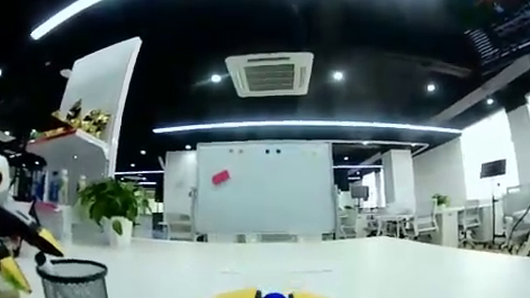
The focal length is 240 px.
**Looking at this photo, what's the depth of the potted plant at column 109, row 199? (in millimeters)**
Maybe 813 mm.

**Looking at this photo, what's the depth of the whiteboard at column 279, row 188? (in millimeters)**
Maybe 1478 mm.

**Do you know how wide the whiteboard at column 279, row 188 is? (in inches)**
Approximately 22.8 in.

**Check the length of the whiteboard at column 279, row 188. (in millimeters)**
About 882 mm, I think.

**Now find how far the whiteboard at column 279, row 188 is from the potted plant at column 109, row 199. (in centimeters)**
About 98.1 cm, straight-line.

